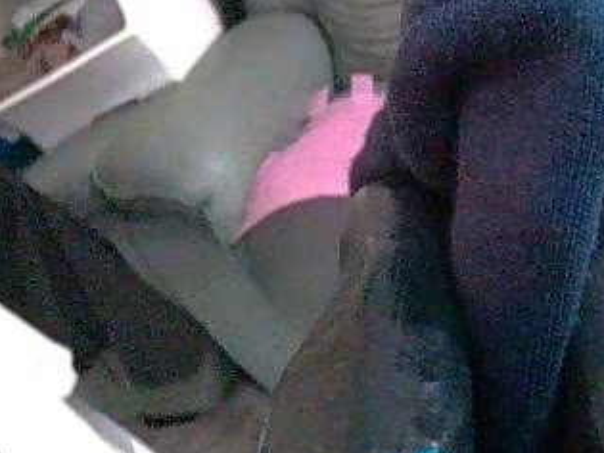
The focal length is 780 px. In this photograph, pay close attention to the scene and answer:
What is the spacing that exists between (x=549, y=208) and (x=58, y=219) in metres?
0.968

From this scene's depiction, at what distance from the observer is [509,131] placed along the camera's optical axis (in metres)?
0.064

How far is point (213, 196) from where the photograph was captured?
3.630 feet

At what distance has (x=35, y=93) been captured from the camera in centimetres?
130.1

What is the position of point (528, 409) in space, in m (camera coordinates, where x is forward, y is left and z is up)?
(0.062, -0.018, -0.015)

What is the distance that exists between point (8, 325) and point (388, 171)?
2.794ft

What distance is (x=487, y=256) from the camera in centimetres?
6.4

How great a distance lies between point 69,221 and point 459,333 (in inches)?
37.96

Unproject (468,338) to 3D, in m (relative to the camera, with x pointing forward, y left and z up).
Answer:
(0.065, -0.014, -0.009)

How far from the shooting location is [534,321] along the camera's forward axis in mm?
62

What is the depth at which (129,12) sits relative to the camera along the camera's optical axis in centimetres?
124.6

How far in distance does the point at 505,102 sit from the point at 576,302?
0.059 feet

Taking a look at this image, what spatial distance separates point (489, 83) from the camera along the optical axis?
0.067 meters

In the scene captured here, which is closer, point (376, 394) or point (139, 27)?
point (376, 394)

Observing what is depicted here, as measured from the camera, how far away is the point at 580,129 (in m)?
0.061

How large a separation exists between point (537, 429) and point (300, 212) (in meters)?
0.977

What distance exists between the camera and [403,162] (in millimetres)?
84

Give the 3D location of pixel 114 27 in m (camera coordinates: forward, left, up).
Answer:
(1.310, 0.302, 0.324)

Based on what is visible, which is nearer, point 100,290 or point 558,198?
point 558,198
